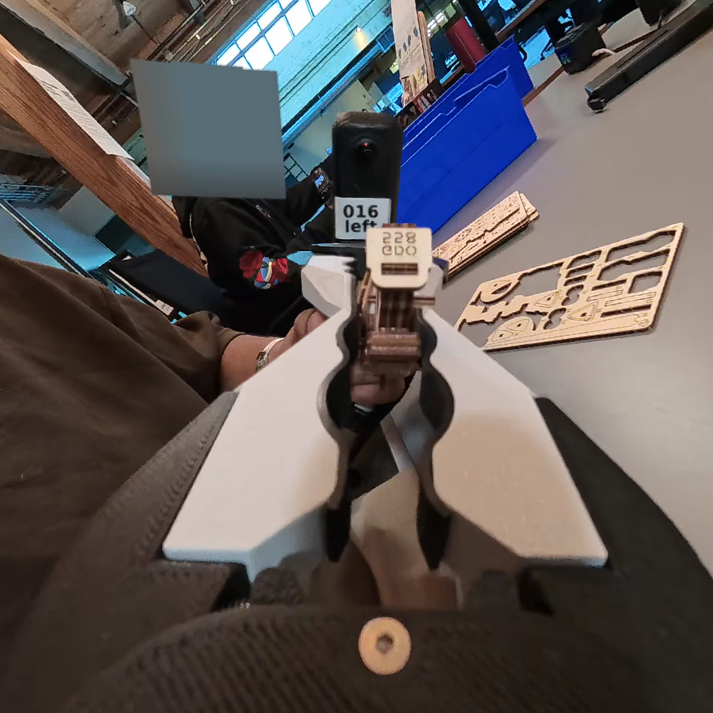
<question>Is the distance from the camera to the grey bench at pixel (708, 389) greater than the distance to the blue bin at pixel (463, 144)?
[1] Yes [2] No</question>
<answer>[2] No</answer>
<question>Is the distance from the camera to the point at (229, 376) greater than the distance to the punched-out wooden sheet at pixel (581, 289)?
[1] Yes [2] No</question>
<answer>[1] Yes</answer>
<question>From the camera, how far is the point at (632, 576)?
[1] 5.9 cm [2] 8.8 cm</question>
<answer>[1] 5.9 cm</answer>
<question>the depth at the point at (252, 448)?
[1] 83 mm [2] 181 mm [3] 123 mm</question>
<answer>[1] 83 mm</answer>
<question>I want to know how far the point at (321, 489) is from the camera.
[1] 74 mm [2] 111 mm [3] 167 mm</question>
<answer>[1] 74 mm</answer>
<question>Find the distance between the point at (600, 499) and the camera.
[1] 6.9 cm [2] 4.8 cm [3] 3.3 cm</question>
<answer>[1] 6.9 cm</answer>
